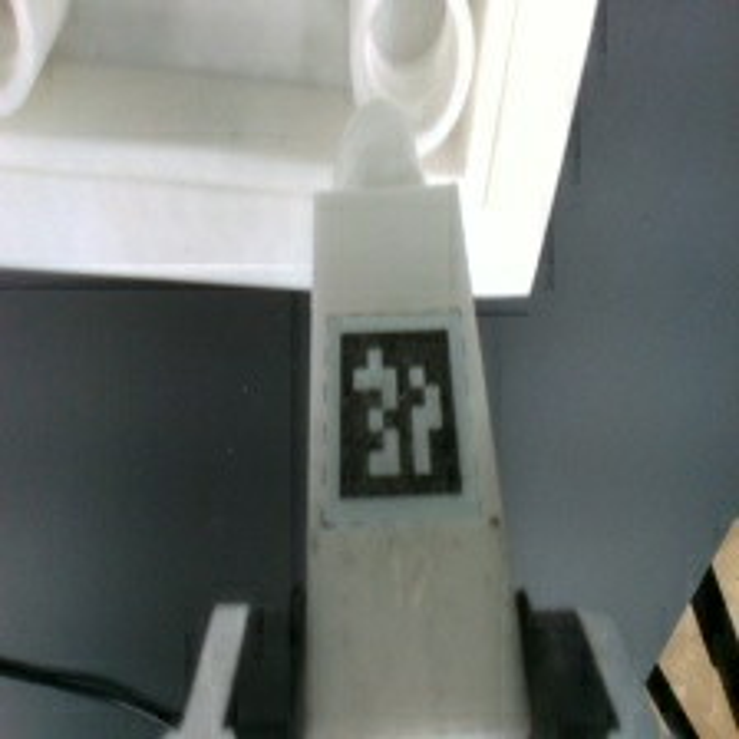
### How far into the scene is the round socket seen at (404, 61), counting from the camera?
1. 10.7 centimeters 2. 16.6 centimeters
2. 16.6 centimeters

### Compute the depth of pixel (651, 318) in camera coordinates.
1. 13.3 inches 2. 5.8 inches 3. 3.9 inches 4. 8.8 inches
4. 8.8 inches

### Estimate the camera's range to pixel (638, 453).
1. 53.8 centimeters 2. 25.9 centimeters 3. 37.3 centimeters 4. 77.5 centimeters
2. 25.9 centimeters

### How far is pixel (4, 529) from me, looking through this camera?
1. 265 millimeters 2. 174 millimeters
1. 265 millimeters

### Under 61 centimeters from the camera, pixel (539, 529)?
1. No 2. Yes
2. Yes

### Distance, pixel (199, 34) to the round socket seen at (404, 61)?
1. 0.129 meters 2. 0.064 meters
2. 0.064 meters

